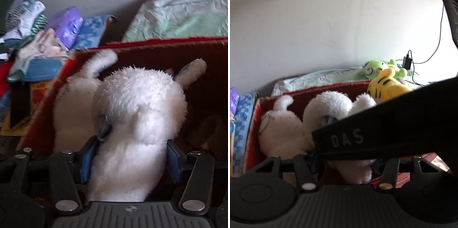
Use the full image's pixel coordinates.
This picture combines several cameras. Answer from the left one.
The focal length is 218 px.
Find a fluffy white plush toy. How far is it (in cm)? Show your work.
Position in the image: (140, 100)
Endpoints: (92, 108), (168, 140)
Size in the image = sqrt((168 - 92)**2 + (140 - 108)**2) = 82 px
Real size ~ 4.8 cm
Distance = focal length * real size / size in the image = 218 * 4.8 / 82 = 12.8 cm
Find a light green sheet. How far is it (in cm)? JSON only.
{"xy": [205, 16], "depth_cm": 43.1}
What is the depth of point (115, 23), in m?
0.63
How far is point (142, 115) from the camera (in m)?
0.11
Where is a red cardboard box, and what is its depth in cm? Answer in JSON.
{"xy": [161, 43], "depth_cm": 22.2}
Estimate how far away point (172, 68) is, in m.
0.24
